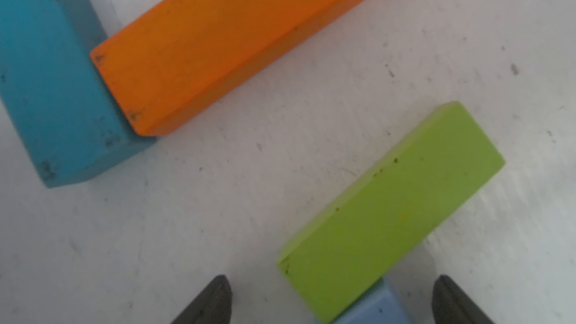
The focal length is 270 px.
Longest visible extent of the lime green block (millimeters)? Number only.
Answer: 72
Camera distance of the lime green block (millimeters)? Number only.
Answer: 84
